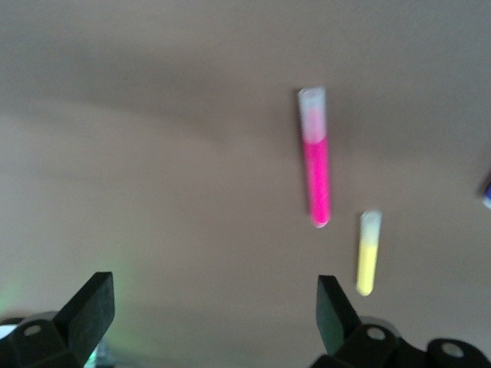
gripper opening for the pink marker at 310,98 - 0.016m
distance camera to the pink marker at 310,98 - 0.221m
